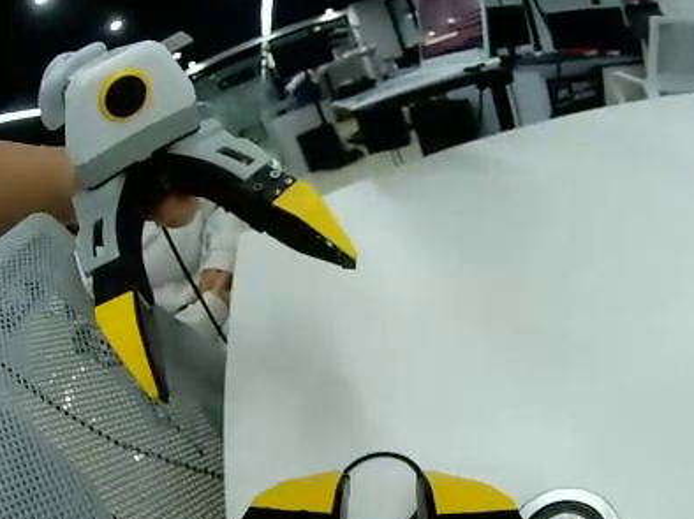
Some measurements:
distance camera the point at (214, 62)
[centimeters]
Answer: around 388.6 cm
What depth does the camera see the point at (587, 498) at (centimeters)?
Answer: around 8.6 cm
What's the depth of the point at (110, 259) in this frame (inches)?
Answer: around 5.7 in
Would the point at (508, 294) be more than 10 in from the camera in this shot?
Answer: nope
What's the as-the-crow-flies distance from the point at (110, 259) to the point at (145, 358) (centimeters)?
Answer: around 5.2 cm
